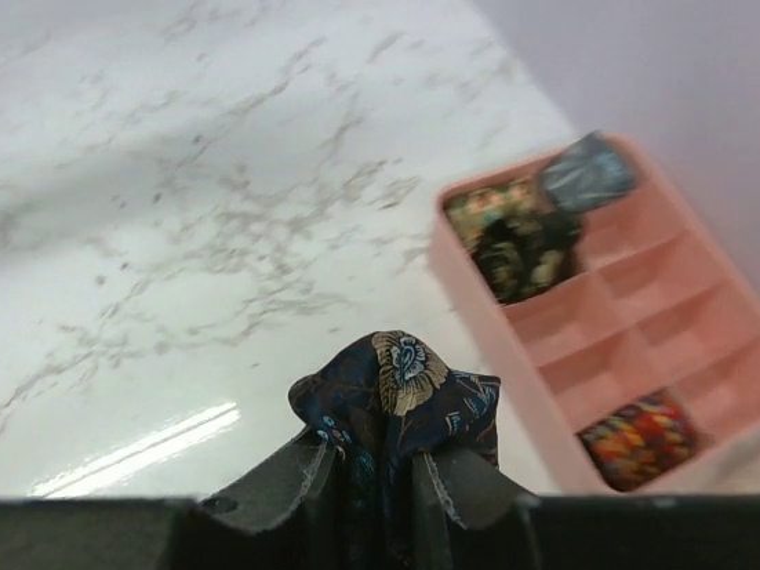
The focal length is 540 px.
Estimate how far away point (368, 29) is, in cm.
68.4
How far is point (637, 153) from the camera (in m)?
0.528
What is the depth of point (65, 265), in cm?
50.6
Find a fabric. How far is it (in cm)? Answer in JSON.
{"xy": [650, 435], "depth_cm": 39.6}
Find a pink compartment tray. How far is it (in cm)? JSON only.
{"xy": [658, 313], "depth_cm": 50.9}
